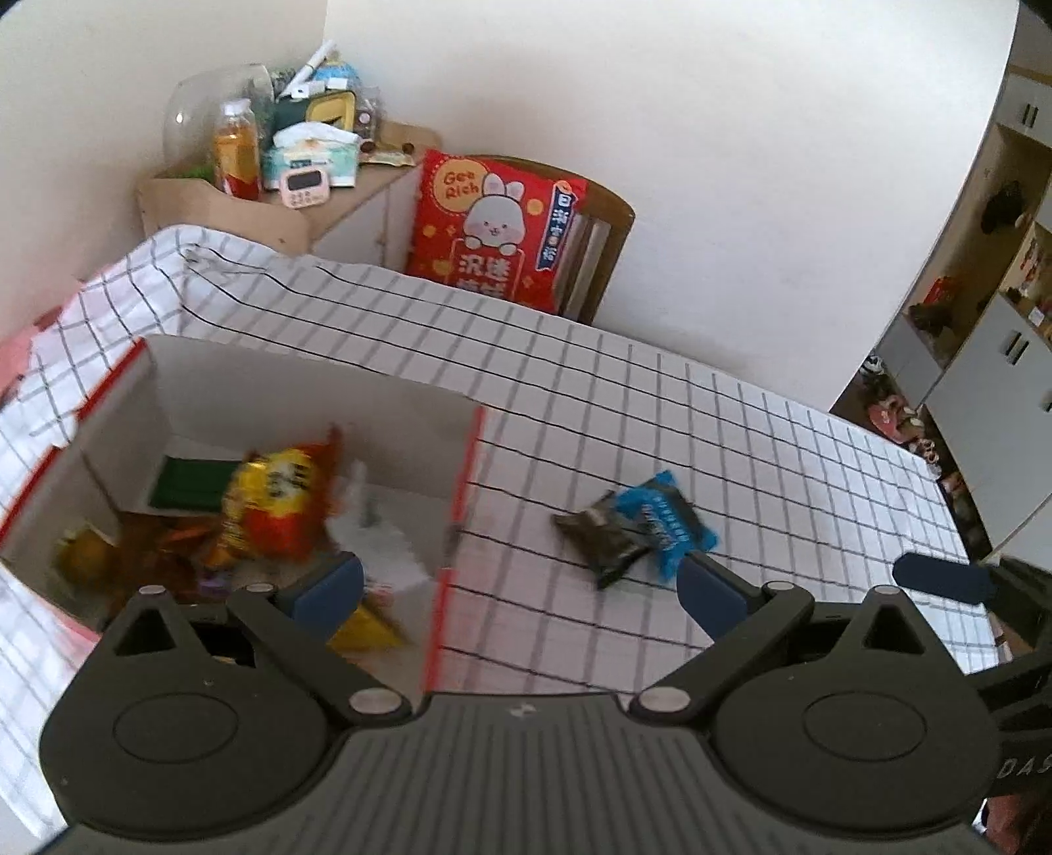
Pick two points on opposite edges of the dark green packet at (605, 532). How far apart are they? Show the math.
Real span ≈ 4.5 cm
Endpoints: (579, 551), (627, 518)
Span in pixels = √((627 − 579)² + (551 − 518)²) = 58 px
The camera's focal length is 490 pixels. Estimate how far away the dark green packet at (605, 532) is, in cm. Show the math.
Distance = focal length × real span / span in pixels = 490 × 4.5 / 58 = 38.0 cm
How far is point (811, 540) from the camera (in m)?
0.44
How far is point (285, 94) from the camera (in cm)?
70.7
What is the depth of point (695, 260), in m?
1.10
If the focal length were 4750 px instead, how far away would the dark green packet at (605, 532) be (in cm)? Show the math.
Distance = focal length × real span / span in pixels = 4750 × 4.5 / 58 = 368.5 cm
